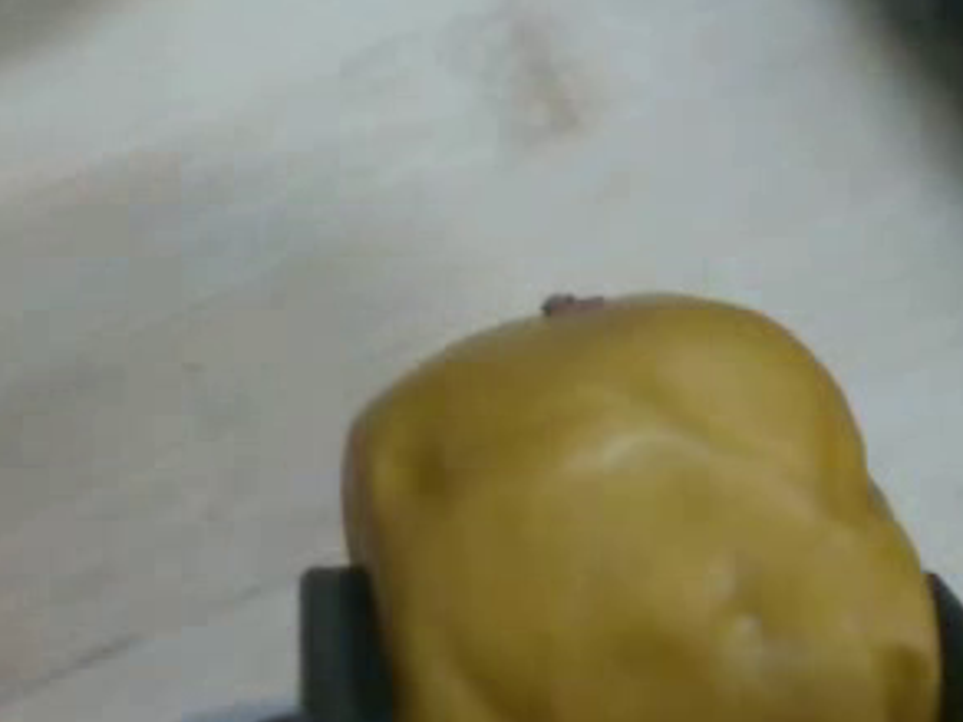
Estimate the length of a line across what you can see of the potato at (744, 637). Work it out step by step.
Real size ≈ 4.3 cm
Opposite edges: (391, 656), (938, 627)
Size in pixels = sqrt((938 - 391)^2 + (656 - 627)^2) = 548 px
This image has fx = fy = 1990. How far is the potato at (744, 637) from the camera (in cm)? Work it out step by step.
Depth = focal length * real size / size in pixels = 1990 * 4.3 / 548 = 15.6 cm
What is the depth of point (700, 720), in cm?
15.0
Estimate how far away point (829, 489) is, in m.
0.162
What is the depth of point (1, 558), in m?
0.273
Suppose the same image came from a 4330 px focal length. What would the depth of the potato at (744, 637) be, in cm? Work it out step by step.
Depth = focal length * real size / size in pixels = 4330 * 4.3 / 548 = 34.0 cm
